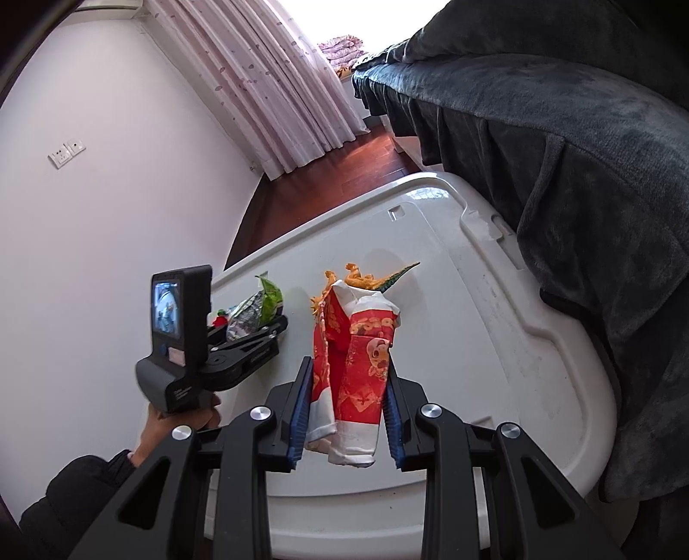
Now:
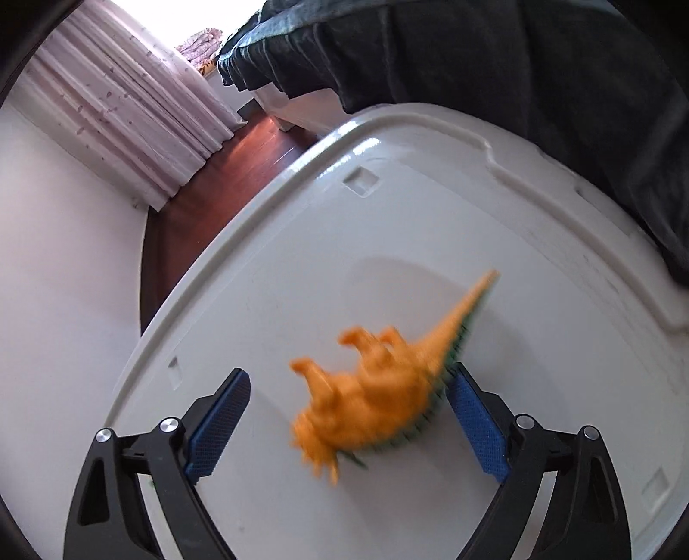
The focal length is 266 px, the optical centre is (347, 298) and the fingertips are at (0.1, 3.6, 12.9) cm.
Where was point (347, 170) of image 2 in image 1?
[393, 205]
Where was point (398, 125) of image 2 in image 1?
[435, 185]
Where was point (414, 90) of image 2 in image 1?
[454, 164]
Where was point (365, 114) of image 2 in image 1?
[425, 172]
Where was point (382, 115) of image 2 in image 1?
[429, 176]
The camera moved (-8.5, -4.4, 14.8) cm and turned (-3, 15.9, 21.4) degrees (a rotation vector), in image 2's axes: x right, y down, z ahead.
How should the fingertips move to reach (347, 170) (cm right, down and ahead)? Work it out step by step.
In image 1: (393, 205)
Lens distortion: small
With the camera's turn undone = (393, 205) rotated by (3, -15.9, -21.4) degrees = (280, 192)
Disparity in x = 280 - 347 = -67 px
Pixels from centre = 280 - 347 = -67 px
Depth = (focal length · move right - pixels from centre · move ahead) / disparity = (266 · (-8.5) - (-67) · 14.8) / (-67) = (-2261 - (-991.6)) / (-67) = -1269.4 / (-67) = 18.9 cm
Right of the camera ≈ 0.0 cm
Down from the camera ≈ -9.9 cm
Offset = (right, down, depth) - fingertips = (0.0, -9.9, 18.9) - (0.1, 3.6, 12.9) = (-0.1, -13.5, 6.0) cm
Between the fingers? no
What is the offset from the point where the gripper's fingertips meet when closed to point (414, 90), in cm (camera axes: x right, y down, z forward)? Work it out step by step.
In image 1: (454, 164)
Lens distortion: too large to triangulate
Depth by eye ≈ 18.7 cm
Right of the camera ≈ 6.3 cm
Down from the camera ≈ -19.6 cm
Offset = (right, down, depth) - fingertips = (6.3, -19.6, 18.7) - (0.1, 3.6, 12.9) = (6.2, -23.2, 5.8) cm
Between the fingers? no
